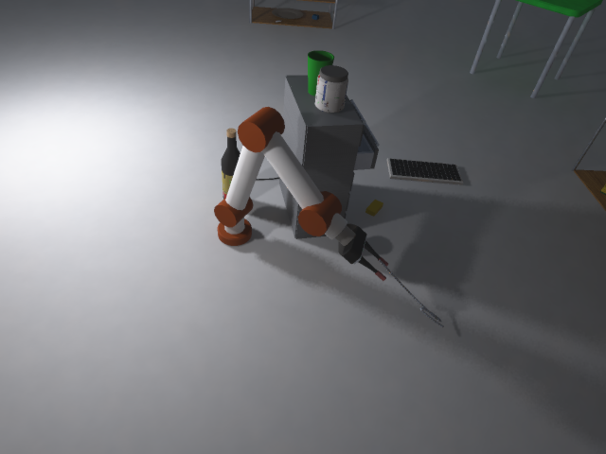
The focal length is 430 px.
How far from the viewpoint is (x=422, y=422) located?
104.5 centimetres

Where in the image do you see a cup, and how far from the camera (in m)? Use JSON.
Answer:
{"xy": [316, 67], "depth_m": 1.214}

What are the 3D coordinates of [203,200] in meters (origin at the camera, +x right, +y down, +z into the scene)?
(-0.363, -0.095, 1.556)

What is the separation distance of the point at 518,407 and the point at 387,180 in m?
0.94

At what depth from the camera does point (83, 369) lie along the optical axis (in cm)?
106.9

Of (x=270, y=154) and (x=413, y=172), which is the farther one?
(x=413, y=172)

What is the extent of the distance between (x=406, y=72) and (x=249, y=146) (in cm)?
174.0

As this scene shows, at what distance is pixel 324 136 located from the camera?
3.899 ft

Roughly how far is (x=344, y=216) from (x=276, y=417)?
66.7 cm

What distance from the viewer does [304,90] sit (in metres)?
1.30

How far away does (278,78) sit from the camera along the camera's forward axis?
7.579ft

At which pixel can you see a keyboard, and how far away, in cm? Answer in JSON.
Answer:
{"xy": [424, 171], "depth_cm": 177.4}

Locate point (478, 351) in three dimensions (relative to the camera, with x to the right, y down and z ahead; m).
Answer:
(0.492, 0.349, 1.201)

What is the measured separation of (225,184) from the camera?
1467mm

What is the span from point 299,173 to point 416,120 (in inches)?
47.78

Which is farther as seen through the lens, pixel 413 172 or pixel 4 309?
pixel 413 172

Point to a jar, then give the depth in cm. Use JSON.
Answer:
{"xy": [331, 89], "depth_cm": 116.1}

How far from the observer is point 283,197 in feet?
5.25

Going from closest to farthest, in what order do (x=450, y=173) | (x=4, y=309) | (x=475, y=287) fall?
1. (x=4, y=309)
2. (x=475, y=287)
3. (x=450, y=173)

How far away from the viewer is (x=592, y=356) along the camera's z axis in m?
1.22
